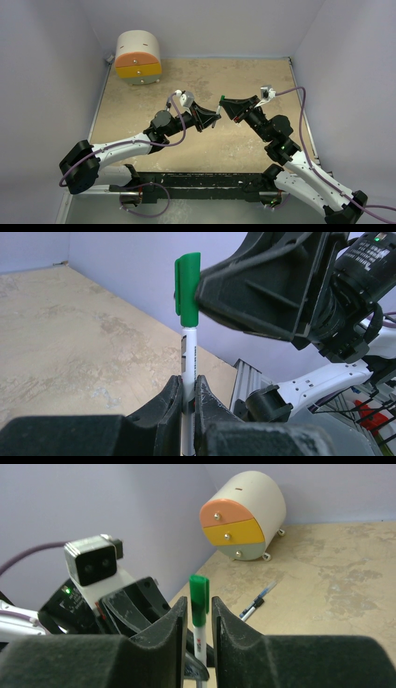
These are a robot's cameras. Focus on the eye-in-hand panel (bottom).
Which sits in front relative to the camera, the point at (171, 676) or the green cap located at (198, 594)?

the point at (171, 676)

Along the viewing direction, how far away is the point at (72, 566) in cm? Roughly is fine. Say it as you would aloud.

nineteen centimetres

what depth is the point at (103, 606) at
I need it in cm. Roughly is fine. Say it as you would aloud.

twenty centimetres

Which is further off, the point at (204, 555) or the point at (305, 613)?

the point at (204, 555)

